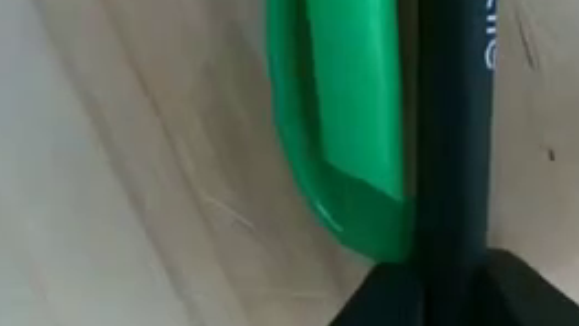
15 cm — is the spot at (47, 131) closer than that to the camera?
Yes.

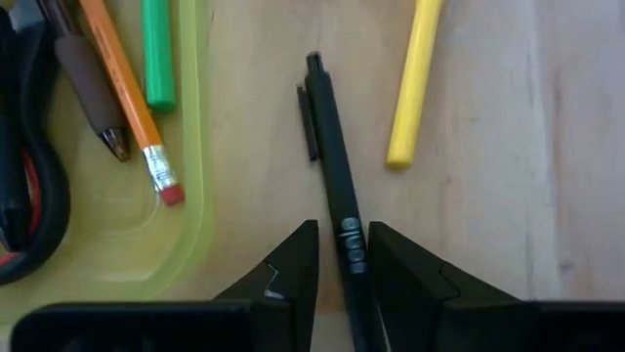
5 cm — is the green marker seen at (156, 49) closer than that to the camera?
No.

